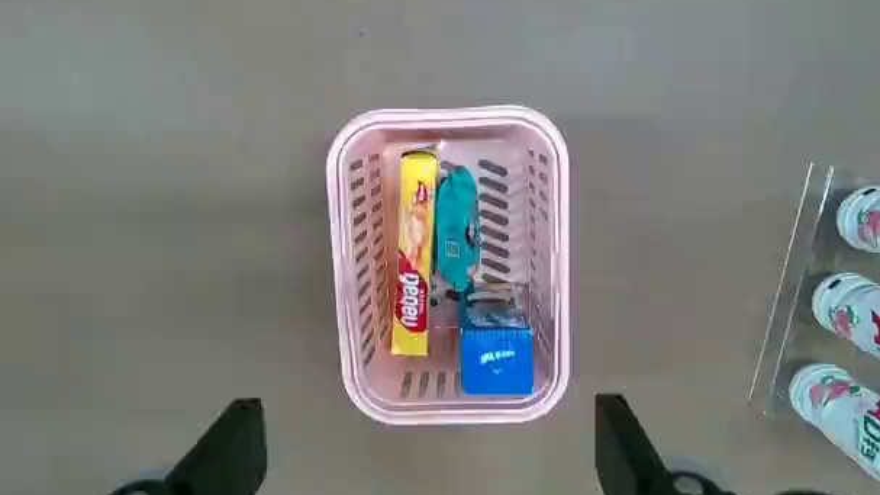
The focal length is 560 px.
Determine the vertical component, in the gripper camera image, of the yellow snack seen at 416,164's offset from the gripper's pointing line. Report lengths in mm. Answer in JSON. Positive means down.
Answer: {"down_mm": -47}
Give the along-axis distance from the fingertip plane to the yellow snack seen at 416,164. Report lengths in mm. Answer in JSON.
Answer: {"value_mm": 368}
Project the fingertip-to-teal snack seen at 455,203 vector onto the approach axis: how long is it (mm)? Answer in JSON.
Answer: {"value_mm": 414}
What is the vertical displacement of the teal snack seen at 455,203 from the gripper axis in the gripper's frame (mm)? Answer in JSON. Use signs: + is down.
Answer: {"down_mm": -6}
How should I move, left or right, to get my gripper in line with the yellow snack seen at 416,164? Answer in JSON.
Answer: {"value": "left"}
